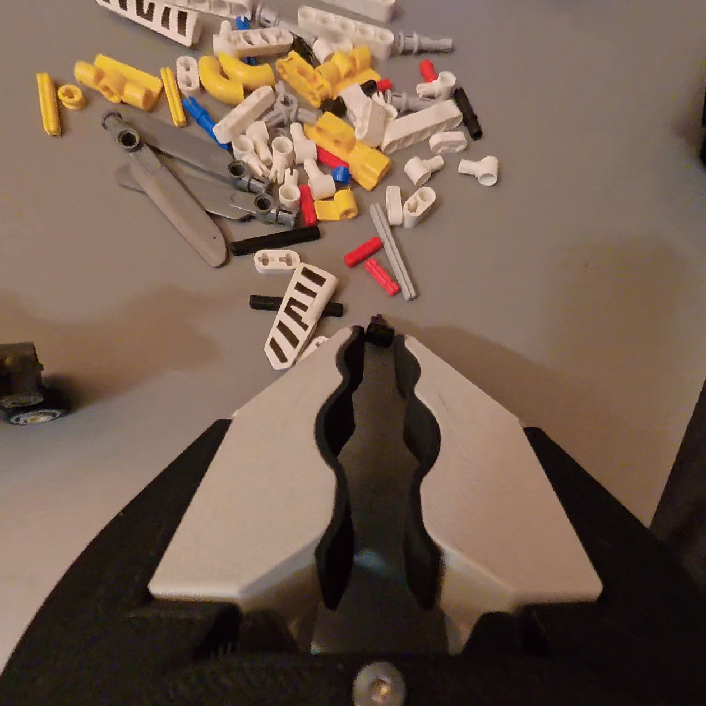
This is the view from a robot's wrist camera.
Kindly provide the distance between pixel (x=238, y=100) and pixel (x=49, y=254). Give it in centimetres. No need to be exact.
9 centimetres

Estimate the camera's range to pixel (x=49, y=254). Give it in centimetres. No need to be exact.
16 centimetres

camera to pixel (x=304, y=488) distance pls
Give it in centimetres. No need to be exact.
8 centimetres

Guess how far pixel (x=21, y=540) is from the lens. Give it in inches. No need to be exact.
5 inches

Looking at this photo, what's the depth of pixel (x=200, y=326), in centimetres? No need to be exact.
16 centimetres

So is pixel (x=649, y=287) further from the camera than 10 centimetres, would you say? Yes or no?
yes

